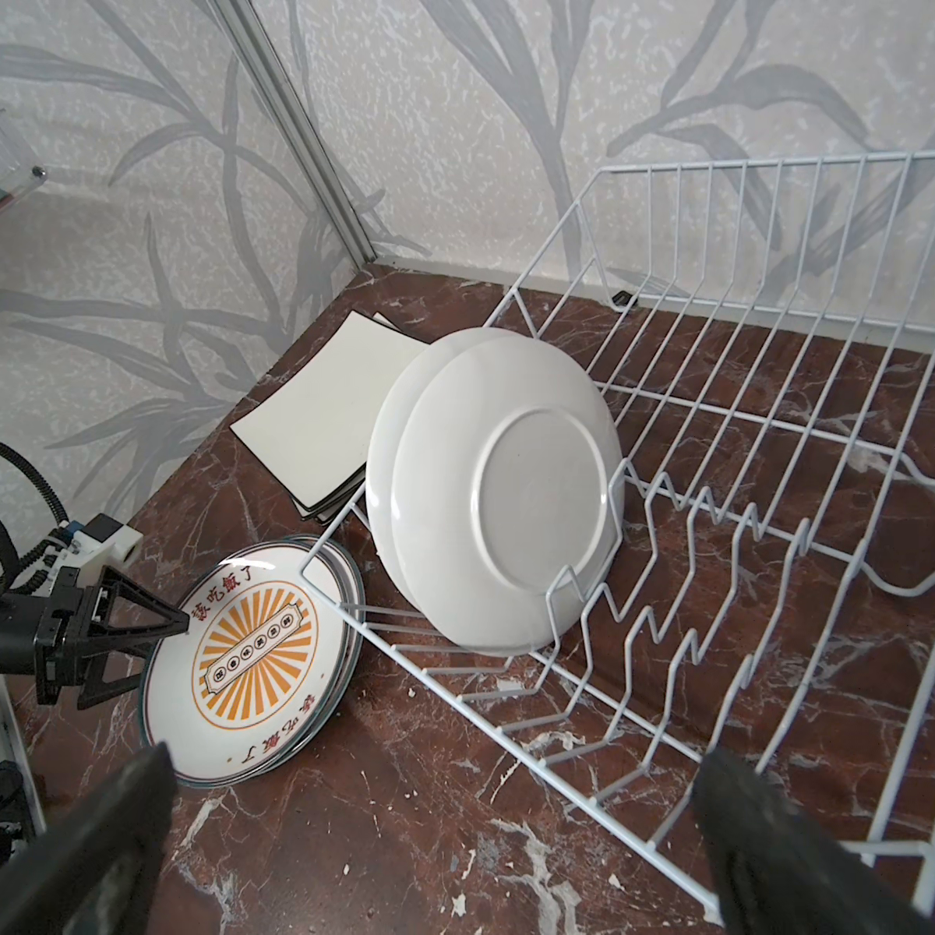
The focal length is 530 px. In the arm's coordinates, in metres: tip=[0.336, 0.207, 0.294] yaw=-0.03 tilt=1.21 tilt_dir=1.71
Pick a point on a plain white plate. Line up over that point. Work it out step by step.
Plain white plate: at (509, 449)
Where the gripper would land: (619, 891)
Error right in the image: about -0.002 m
Error up in the image: about 0.194 m
Image right, in the arm's axes = (cos(yaw), sin(yaw)) = (cos(-0.03), sin(-0.03)) = (1.000, -0.030)
Image up, in the arm's axes = (-sin(yaw), cos(yaw)) = (0.030, 1.000)
Move = error right * image right + error up * image up = -0.002 * (1.000, -0.030) + 0.194 * (0.030, 1.000) = (0.004, 0.194) m
New position = tip + move = (0.336, 0.207) + (0.004, 0.194) = (0.340, 0.401) m
Distance to move = sqrt(0.004^2 + 0.194^2) = 0.194 m
Already lined up (within 0.02 m)? 0.194 >= 0.02, so no
